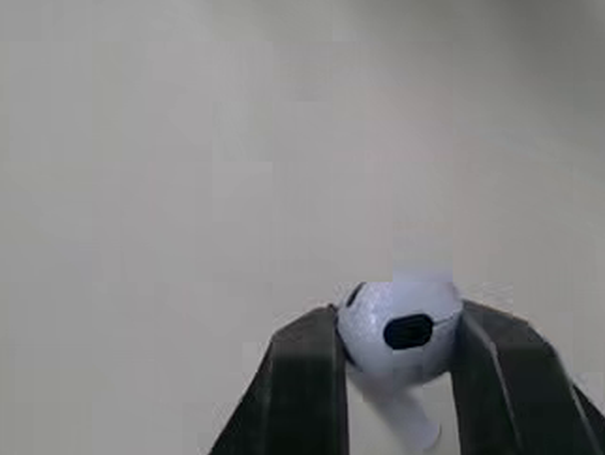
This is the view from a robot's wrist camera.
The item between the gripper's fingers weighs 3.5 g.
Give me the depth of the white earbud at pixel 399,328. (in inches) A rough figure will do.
4 in

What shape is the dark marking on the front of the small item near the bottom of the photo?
A rounded oval

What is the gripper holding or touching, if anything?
The gripper is holding a white earbud between its two fingers.

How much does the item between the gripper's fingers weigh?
3.5 g

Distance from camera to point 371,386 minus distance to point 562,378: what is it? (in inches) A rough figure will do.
1 in

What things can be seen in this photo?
A white earbud, two dark gripper fingers and a plain pale surface are in view.

